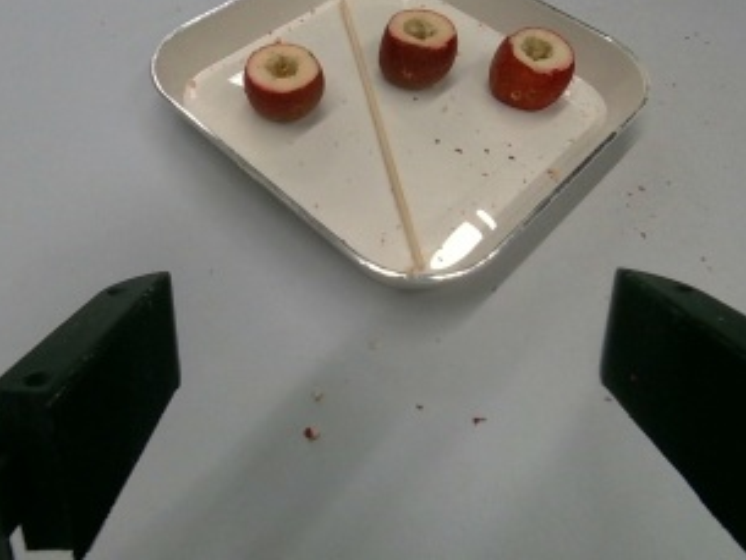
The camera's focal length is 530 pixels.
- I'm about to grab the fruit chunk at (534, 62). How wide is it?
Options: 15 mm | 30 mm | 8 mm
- 30 mm
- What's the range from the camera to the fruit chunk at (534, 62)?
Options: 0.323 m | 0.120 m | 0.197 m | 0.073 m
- 0.197 m
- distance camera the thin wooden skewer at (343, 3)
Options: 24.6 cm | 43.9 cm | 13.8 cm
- 24.6 cm
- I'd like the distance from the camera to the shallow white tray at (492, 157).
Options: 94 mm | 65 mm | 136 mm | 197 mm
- 197 mm
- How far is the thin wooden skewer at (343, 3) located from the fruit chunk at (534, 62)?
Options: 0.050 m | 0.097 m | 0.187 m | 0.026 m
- 0.097 m
